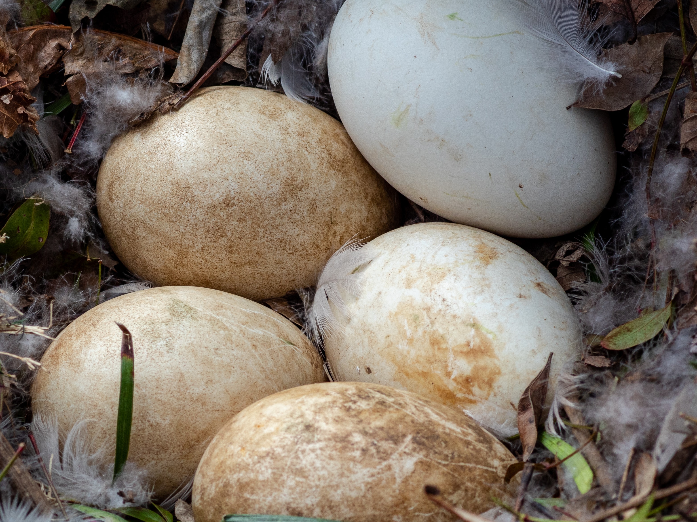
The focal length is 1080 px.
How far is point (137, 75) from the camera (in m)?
0.34
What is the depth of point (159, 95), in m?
0.34
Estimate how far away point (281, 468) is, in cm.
26.6
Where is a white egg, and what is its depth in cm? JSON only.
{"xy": [466, 103], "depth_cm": 31.3}
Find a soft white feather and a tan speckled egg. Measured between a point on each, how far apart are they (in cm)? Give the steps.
Soft white feather: pixel (565, 28), depth ≈ 32.4 cm
Tan speckled egg: pixel (349, 462), depth ≈ 26.5 cm
Gap in the image plane ≈ 13.8 cm
Depth gap = 32.4 - 26.5 = 5.9 cm
Straight-line distance = √(gap in the image plane² + depth gap²) = √(13.8² + 5.9²) = 15.0 cm
